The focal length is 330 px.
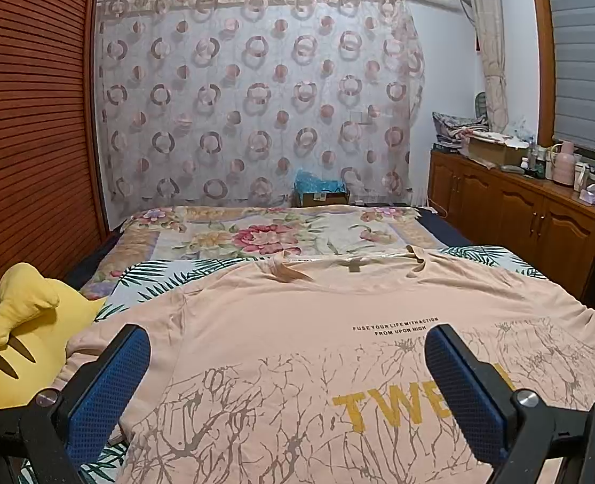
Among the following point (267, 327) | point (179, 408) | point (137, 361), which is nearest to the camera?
point (137, 361)

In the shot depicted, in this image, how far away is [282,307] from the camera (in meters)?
0.365

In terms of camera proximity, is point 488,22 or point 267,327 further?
point 488,22

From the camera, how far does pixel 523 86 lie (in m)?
1.551

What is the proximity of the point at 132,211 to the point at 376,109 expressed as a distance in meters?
1.761

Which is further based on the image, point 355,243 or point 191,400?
point 355,243

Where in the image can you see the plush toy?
[11,337]

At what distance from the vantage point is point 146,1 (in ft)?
4.922

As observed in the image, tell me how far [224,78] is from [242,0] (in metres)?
0.537

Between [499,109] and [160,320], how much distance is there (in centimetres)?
224.7

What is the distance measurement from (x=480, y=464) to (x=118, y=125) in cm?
224.0

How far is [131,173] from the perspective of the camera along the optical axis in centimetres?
192.7

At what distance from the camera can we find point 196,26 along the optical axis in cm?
164.7

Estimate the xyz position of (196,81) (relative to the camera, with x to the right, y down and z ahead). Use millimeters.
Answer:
(-617, -984, 1791)

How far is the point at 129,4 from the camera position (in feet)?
4.852

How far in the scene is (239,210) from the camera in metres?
1.523

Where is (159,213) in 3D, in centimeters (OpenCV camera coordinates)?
(-61.0, -12.5, 136.9)

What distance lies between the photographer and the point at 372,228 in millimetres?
1339
